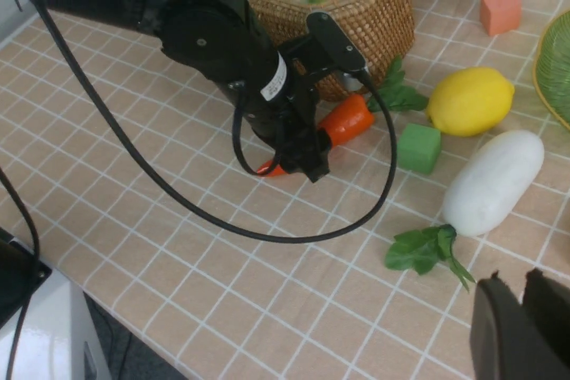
Input: the white radish @ <488, 186> how wide
A) 0.108 meters
B) 0.055 meters
Output: B) 0.055 meters
Input: How wide do my fingers need to spread to hold the green cube @ <418, 145>?
A) 0.042 meters
B) 0.014 meters
C) 0.024 meters
Output: A) 0.042 meters
Input: Give the true size of the white radish @ <488, 186> along its longest axis.
A) 0.054 meters
B) 0.025 meters
C) 0.252 meters
D) 0.116 meters
Output: D) 0.116 meters
Input: Say the depth of the leafy vegetable @ <420, 248>.
A) 0.213 meters
B) 0.440 meters
Output: B) 0.440 meters
